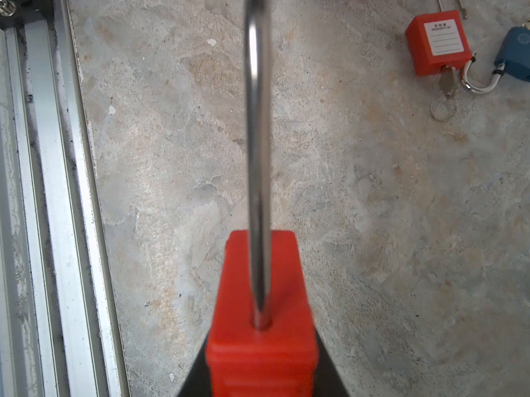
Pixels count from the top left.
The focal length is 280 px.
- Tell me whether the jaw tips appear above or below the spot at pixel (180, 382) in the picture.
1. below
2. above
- 2
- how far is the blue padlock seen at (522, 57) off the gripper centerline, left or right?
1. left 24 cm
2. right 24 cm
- 2
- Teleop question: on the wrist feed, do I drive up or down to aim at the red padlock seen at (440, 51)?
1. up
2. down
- 1
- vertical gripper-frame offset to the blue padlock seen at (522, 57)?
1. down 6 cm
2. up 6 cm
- 2
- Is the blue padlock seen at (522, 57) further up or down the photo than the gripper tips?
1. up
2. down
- 1
